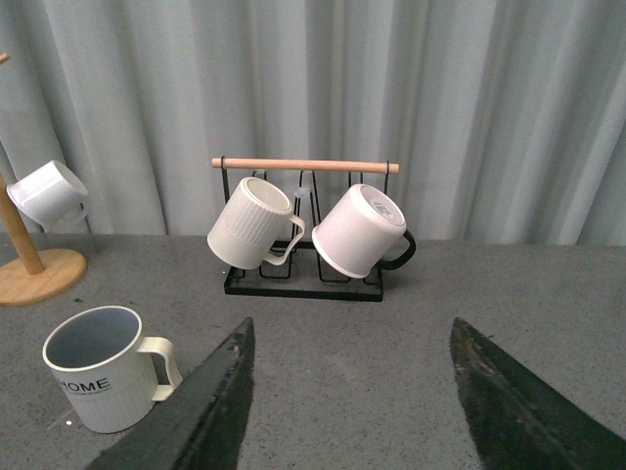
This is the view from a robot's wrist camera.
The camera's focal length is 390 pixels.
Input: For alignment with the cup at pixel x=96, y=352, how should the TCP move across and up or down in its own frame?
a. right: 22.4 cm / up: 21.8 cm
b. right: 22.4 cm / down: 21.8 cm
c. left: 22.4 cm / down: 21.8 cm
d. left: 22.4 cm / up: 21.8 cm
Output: c.
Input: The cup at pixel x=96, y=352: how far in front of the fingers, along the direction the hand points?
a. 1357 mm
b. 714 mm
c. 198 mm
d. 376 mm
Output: c.
